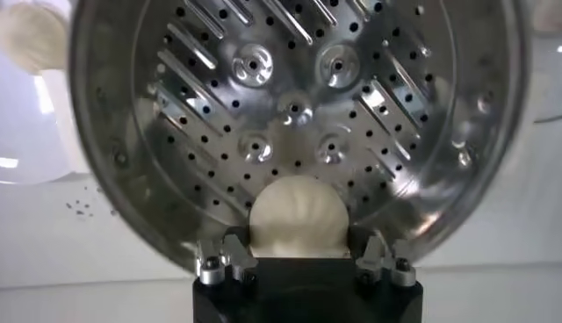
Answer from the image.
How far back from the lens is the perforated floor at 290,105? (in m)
0.253 m, roughly.
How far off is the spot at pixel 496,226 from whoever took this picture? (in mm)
I'd estimate 490 mm.
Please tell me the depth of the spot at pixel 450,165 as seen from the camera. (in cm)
24.6 cm or so.
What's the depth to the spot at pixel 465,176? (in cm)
It's roughly 23.1 cm from the lens.
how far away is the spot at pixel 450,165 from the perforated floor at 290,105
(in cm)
Looks like 14.7 cm.
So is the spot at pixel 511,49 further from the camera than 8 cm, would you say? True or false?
True
